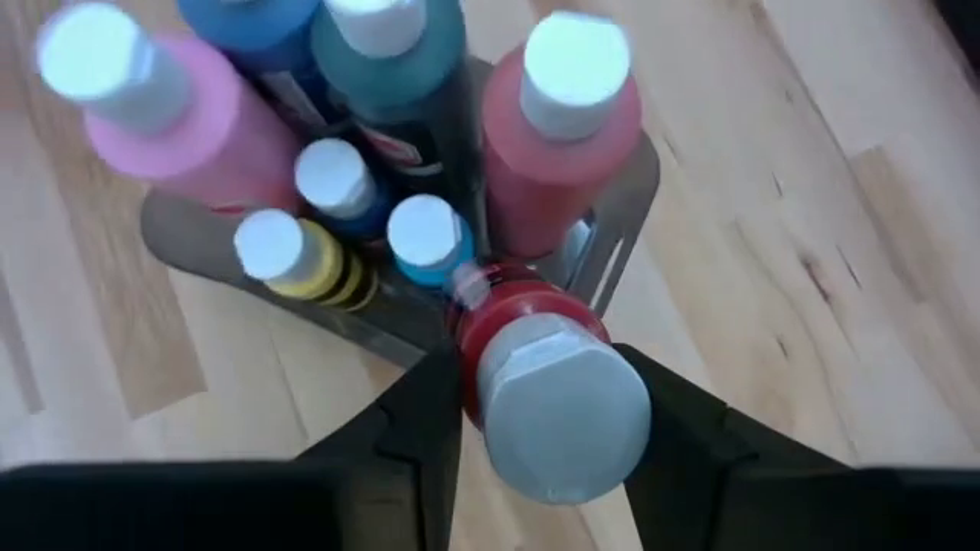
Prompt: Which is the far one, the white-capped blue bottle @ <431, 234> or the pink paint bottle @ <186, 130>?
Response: white-capped blue bottle

